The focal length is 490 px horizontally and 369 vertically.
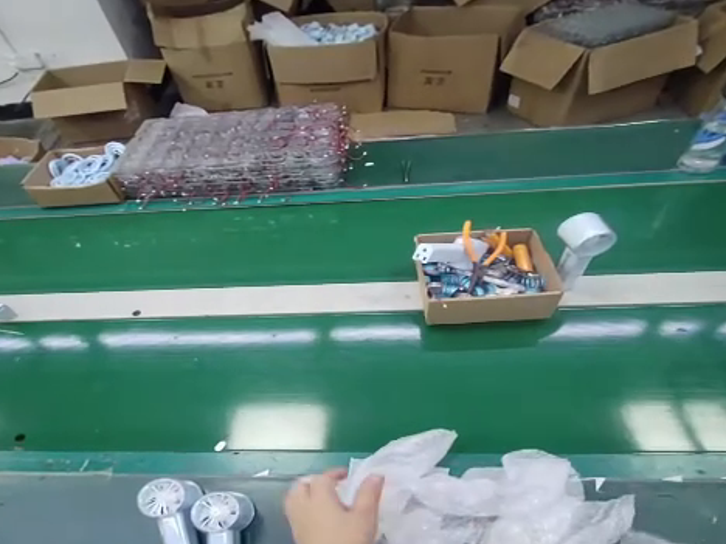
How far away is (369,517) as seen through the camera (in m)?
0.377

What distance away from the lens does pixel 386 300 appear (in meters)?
0.769

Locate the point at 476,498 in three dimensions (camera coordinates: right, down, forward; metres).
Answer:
(0.127, 0.332, 0.491)

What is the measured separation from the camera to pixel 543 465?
0.515m

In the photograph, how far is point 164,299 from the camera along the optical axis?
89.6 cm

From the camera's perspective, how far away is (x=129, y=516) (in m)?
0.547

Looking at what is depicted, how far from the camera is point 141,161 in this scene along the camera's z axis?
1.077 m

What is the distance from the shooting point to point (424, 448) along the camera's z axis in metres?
0.533

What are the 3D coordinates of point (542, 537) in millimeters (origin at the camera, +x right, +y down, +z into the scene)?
(190, 366, 454)

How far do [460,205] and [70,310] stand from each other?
0.824 meters

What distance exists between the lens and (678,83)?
2.649m

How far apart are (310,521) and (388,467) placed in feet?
0.514

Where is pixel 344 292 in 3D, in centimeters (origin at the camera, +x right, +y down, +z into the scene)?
(-3.2, 4.8, 81.5)

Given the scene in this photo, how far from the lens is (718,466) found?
1.847ft
